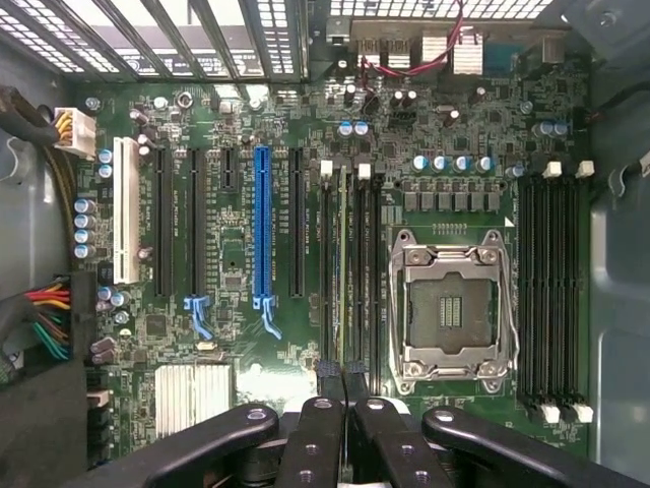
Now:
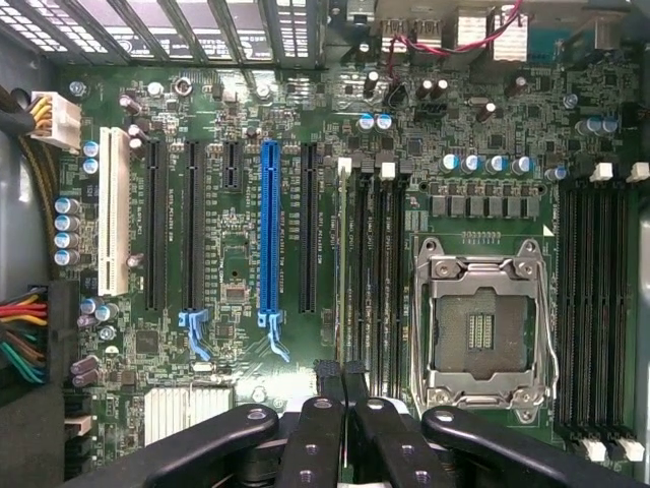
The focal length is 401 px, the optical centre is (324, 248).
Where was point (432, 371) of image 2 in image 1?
[407, 347]
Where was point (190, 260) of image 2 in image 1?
[193, 253]
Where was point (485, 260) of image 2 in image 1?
[453, 249]
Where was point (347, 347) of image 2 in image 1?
[333, 327]
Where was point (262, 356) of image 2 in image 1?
[257, 335]
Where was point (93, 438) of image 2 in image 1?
[110, 410]
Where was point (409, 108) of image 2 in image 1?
[384, 115]
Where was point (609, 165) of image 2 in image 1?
[558, 163]
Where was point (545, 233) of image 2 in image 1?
[507, 224]
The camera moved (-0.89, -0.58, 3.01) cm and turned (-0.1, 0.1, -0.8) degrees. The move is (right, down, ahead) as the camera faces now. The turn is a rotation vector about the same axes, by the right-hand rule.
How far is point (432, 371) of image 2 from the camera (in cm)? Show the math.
Match in image 1: (407, 347)
Lens distortion: small
With the camera's turn undone = (407, 347) rotated by (0.1, -0.1, 0.8) degrees = (405, 347)
Disparity in x = 405 − 432 = -27 px
Pixels from centre = 405 − 324 = 81 px
Depth = (focal length × move right − pixels from centre × move ahead) / disparity = (401 × (-0.89) − 81 × 3.01) / (-27) = (-356.89 − 243.81) / (-27) = -600.7 / (-27) = 22.2 cm
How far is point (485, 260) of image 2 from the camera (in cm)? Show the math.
Match in image 1: (453, 249)
Lens distortion: small
With the camera's turn undone = (453, 249) rotated by (0.1, -0.1, 0.8) degrees = (452, 250)
Disparity in x = 452 − 485 = -33 px
Pixels from centre = 452 − 324 = 128 px
Depth = (focal length × move right − pixels from centre × move ahead) / disparity = (401 × (-0.89) − 128 × 3.01) / (-33) = (-356.89 − 385.28) / (-33) = -742.17 / (-33) = 22.5 cm
